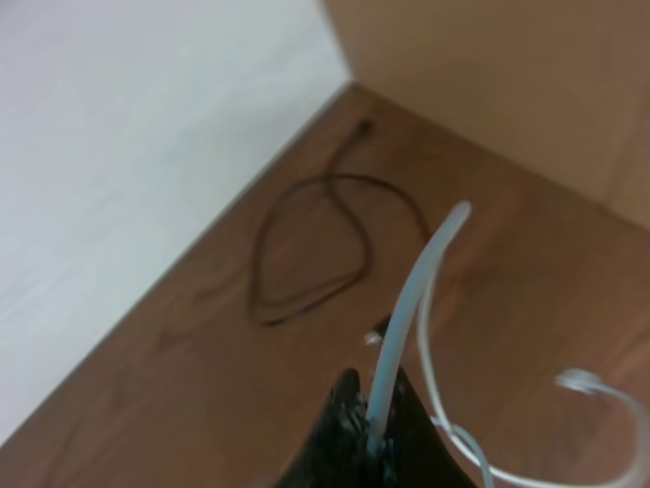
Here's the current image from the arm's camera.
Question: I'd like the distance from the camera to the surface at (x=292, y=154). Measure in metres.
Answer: 0.711 meters or so.

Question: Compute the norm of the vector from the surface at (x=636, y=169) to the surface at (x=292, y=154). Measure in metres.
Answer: I'd say 0.450 meters.

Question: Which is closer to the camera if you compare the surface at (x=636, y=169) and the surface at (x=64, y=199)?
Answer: Should be the surface at (x=636, y=169).

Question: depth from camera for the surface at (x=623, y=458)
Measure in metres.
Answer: About 0.417 meters.

